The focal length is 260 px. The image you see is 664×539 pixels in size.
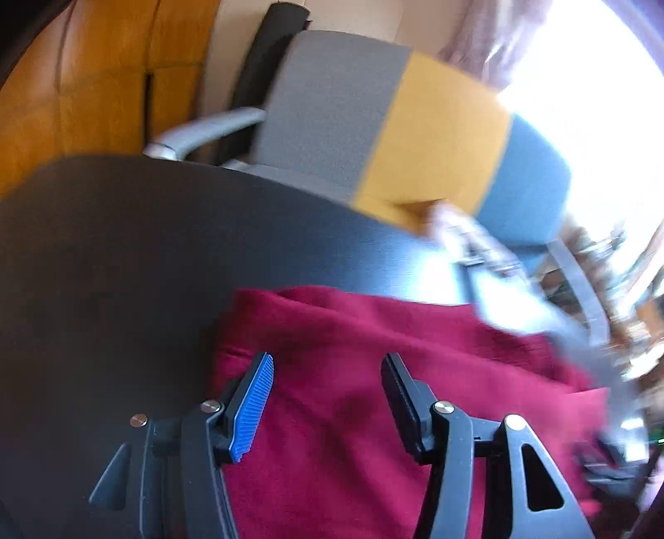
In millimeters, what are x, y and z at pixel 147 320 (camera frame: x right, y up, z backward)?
(-123, -22, -142)

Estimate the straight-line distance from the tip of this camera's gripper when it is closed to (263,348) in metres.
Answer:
0.036

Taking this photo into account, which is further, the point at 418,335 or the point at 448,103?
the point at 448,103

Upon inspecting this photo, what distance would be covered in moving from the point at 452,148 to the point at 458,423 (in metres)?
0.782

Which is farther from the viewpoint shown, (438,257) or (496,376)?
(438,257)

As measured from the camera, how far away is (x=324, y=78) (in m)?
0.561

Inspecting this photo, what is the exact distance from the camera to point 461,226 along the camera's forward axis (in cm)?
68.0

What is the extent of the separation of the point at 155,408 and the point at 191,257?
12.3 centimetres

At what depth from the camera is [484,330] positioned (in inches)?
7.66

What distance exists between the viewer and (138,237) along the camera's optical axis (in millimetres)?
185

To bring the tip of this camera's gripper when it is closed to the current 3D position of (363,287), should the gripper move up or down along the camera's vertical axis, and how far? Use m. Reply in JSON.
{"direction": "up", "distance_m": 0.036}

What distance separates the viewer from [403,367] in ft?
0.339

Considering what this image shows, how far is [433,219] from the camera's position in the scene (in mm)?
663

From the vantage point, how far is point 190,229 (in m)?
0.208

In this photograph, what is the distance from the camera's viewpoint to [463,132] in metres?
0.572

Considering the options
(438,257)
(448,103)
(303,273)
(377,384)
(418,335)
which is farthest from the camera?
(448,103)

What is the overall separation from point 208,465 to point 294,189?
292 millimetres

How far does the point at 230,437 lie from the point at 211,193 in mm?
260

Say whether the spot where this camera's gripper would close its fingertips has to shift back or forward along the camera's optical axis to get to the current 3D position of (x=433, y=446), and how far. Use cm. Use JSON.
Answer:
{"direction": "back", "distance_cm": 6.6}

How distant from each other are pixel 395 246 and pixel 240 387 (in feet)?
0.745

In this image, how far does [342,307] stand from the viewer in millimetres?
161

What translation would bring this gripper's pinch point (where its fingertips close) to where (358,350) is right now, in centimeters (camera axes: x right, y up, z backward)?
(1.8, 0.0, -0.9)

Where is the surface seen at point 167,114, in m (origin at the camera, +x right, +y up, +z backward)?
(-0.646, 0.707, -0.697)

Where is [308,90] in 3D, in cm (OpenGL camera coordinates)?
(-5.4, 58.9, -58.8)

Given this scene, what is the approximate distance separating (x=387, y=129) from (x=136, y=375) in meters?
0.774

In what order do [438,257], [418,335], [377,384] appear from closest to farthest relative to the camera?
[377,384] < [418,335] < [438,257]

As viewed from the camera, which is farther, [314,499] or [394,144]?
[394,144]
